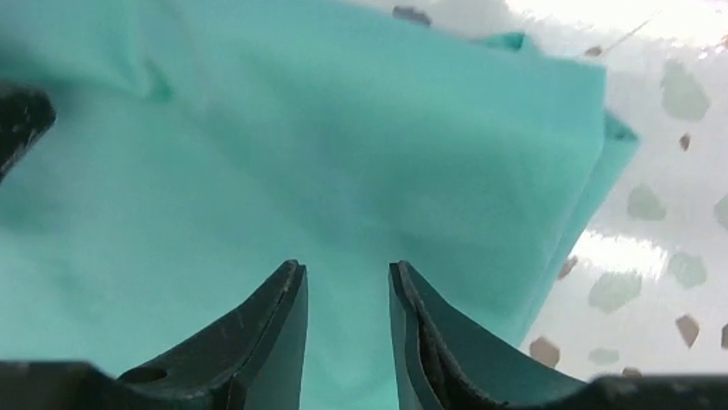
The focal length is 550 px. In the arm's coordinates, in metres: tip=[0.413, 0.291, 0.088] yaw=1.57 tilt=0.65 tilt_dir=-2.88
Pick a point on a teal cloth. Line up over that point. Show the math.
Teal cloth: at (251, 122)
Where the gripper would land: (370, 230)
Error right in the picture ~ -0.039 m
Error up in the picture ~ 0.037 m
Picture right, in the arm's axes = (cos(yaw), sin(yaw)) = (cos(1.57), sin(1.57)) = (0.001, 1.000)
Picture up, in the arm's axes = (-sin(yaw), cos(yaw)) = (-1.000, 0.001)
Move = error right * picture right + error up * picture up = -0.039 * (0.001, 1.000) + 0.037 * (-1.000, 0.001) = (-0.037, -0.039) m
New position = tip + move = (0.413, 0.291) + (-0.037, -0.039) = (0.376, 0.252) m
Distance to move = sqrt((-0.037)**2 + (-0.039)**2) = 0.054 m
Lined up before the move (within 0.02 m)? 0.054 >= 0.02, so no
